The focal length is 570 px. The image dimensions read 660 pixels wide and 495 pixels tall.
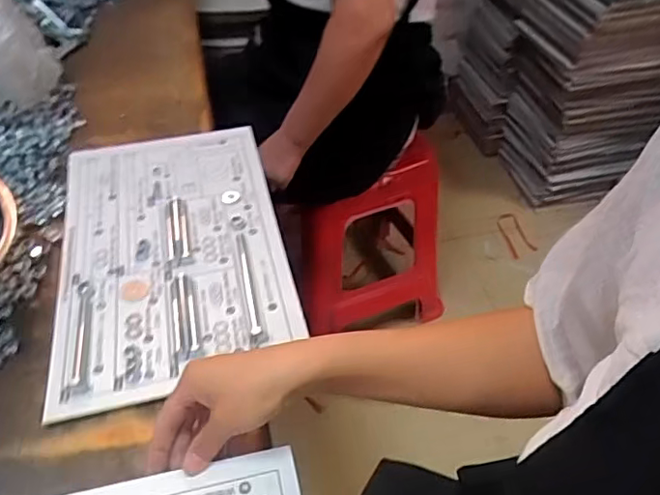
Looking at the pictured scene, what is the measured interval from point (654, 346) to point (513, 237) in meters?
1.558

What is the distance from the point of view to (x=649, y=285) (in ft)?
0.873

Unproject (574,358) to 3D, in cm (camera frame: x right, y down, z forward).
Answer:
(17.5, 7.9, 40.9)

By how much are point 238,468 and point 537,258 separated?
1.436 metres

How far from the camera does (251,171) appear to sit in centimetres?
75.0

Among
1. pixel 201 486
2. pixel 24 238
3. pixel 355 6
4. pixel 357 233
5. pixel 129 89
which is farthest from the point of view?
pixel 357 233

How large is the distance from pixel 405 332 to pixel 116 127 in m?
0.635

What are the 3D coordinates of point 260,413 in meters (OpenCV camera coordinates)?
(-0.049, 0.118, 0.404)

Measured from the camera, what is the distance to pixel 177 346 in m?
0.541

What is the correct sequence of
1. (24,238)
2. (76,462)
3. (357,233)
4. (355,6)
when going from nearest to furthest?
(76,462) → (24,238) → (355,6) → (357,233)

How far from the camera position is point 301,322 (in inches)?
22.42

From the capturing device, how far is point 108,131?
35.00 inches

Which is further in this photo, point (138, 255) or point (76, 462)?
point (138, 255)

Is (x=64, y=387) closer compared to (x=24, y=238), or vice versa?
(x=64, y=387)

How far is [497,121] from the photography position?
1.977 meters

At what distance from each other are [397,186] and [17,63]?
0.712 meters

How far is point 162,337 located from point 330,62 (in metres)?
0.449

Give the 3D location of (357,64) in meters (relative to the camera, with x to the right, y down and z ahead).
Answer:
(0.039, -0.265, 0.825)

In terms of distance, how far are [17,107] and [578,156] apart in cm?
149.2

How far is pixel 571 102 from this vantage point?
5.117 ft

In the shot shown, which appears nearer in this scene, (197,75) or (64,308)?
(64,308)

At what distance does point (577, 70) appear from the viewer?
147.6 cm

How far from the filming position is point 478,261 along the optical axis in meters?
1.702
